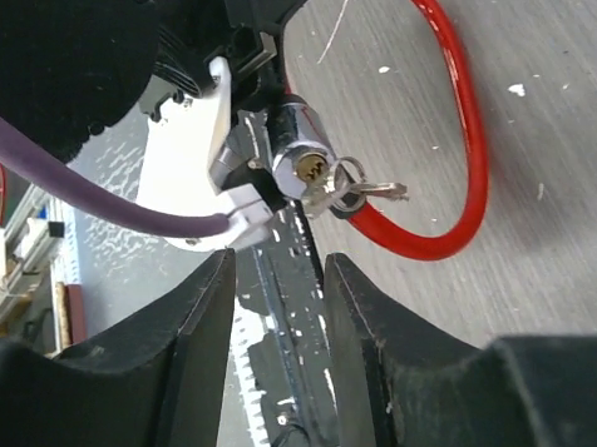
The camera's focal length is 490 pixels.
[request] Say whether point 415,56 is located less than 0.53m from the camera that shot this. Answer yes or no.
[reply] Yes.
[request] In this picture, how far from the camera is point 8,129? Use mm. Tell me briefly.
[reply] From the viewpoint of this photo, point 8,129 is 92mm away.
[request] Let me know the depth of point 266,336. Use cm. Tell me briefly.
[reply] The z-distance from the camera to point 266,336 is 44cm.
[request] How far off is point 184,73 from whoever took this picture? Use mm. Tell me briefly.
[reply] Looking through the camera, point 184,73 is about 197mm away.
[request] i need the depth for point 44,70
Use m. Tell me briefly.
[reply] Measured from the camera, point 44,70 is 0.11m away.
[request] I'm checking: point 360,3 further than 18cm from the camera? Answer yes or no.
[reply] Yes.
